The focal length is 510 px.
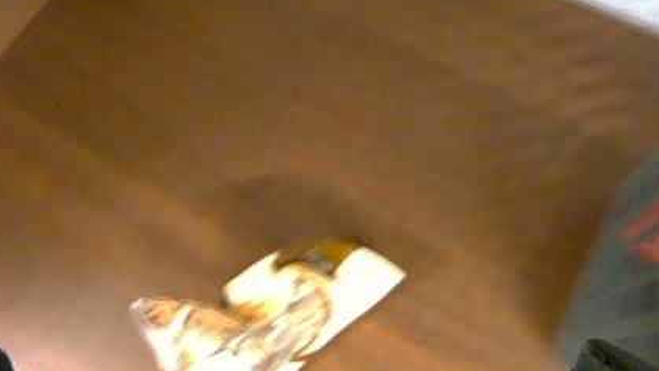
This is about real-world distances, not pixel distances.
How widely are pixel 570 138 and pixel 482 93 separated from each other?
3.88 inches

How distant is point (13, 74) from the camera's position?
55.6cm

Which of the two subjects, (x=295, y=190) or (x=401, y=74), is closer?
(x=295, y=190)

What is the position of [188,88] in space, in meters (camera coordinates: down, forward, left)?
(-0.105, 0.547, 0.152)

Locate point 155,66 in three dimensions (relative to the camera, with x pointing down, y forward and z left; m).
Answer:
(-0.131, 0.556, 0.191)

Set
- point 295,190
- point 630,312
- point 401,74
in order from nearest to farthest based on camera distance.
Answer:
point 630,312, point 295,190, point 401,74

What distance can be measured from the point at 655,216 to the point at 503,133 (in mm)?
211

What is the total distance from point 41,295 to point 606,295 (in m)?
0.484

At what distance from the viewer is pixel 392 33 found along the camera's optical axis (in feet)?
1.855

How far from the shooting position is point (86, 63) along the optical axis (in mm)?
559

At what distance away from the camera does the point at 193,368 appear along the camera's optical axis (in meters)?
0.415

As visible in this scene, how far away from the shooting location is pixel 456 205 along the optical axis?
19.63 inches

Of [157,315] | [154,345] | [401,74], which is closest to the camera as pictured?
[157,315]

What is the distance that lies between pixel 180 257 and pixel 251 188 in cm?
9.5

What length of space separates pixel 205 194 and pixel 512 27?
37.8cm

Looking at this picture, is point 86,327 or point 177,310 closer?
point 177,310

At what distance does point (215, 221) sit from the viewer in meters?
0.497

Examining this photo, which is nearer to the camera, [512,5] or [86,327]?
[86,327]

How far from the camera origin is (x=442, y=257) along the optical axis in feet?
1.583

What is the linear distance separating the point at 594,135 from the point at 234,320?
0.397 meters

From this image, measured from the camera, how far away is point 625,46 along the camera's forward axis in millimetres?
555

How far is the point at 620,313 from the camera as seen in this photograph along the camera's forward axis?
1.026 ft

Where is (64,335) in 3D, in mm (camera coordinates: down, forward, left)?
(140, 462, 246)
